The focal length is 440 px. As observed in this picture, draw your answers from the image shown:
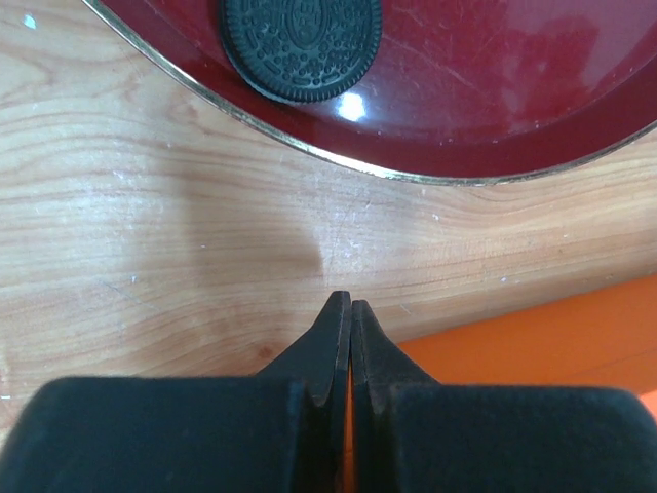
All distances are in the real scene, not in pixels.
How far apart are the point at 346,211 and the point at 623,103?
117mm

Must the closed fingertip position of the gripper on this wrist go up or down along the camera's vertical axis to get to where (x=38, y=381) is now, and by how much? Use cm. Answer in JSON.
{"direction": "down", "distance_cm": 2.6}

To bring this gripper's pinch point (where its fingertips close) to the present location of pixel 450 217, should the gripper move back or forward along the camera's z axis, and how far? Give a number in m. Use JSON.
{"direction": "forward", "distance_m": 0.028}

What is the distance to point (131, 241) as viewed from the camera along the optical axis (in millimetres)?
149

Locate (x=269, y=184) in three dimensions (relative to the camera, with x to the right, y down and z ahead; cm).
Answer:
(-2.0, -2.1, 15.4)

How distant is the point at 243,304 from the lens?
16.6 cm

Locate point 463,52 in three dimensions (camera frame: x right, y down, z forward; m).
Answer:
(0.047, -0.068, 0.153)

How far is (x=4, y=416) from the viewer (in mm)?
156

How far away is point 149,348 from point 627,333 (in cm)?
18.9

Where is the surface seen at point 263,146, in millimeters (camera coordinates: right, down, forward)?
(-22, -33, 149)

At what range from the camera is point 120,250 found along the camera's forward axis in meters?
0.149

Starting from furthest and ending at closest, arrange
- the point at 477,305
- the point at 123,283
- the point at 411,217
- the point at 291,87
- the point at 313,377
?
the point at 477,305, the point at 411,217, the point at 123,283, the point at 291,87, the point at 313,377

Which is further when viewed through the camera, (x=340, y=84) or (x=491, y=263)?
(x=491, y=263)

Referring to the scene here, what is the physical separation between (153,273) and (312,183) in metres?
0.063

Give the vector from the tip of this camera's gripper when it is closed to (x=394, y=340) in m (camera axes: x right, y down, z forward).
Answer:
(0.021, 0.020, 0.041)

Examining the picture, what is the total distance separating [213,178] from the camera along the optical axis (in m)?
0.149

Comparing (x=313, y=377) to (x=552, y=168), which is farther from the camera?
(x=552, y=168)

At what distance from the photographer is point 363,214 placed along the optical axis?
0.548 ft

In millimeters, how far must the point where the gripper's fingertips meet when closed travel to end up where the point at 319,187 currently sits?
44

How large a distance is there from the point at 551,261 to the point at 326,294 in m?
0.107

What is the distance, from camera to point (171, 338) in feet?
0.535

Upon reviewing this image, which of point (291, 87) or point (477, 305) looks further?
point (477, 305)

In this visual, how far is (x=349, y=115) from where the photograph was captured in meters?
0.149

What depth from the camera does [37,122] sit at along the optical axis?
131 millimetres

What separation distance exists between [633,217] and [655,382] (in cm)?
9.0

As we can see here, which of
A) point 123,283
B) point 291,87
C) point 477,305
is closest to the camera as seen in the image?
point 291,87

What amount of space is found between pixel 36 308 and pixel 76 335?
0.015 metres
